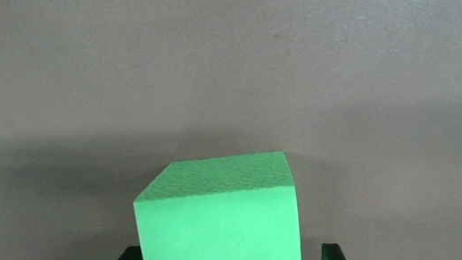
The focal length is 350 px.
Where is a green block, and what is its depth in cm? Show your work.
Position in the image: (217, 219)
Edge pixels: (143, 257), (299, 242)
Apparent size = √((299 - 143)² + (257 - 242)²) = 157 px
Actual size ≈ 5.9 cm
Distance from the camera = focal length × actual size / apparent size = 350 × 5.9 / 157 = 13.2 cm
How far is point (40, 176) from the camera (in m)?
0.189
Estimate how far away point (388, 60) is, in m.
0.178
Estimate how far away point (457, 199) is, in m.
0.189
